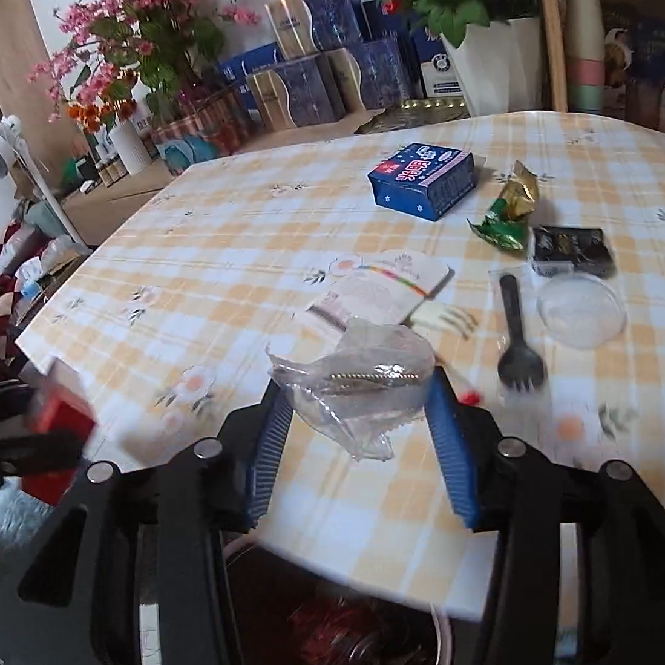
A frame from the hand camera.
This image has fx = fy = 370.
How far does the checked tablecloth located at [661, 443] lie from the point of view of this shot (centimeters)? 14.5 cm.
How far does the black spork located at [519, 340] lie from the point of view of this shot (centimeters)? 22.6 cm.
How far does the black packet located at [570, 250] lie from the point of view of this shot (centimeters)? 25.3 cm.
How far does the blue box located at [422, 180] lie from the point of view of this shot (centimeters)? 34.1 cm.
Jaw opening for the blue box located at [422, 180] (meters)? 0.111 m.
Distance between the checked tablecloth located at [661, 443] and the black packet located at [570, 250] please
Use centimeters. 15.9 cm.
